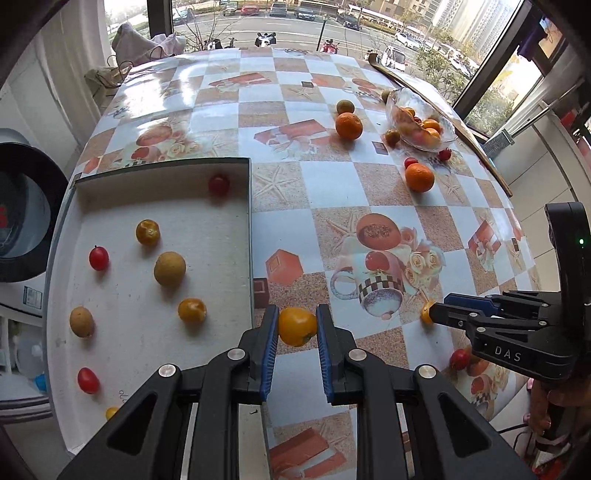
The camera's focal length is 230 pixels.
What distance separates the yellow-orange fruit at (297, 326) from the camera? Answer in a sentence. That's 11.0 cm.
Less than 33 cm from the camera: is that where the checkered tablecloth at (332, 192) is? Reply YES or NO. YES
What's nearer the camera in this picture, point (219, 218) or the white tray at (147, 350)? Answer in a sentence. The white tray at (147, 350) is nearer.
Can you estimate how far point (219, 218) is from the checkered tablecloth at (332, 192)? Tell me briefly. Estimated: 11.7 cm.
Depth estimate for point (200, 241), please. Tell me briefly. About 18.6 cm.
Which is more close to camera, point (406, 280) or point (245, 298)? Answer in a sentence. I'd say point (245, 298).
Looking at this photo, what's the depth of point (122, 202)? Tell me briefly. Around 18.4 cm.
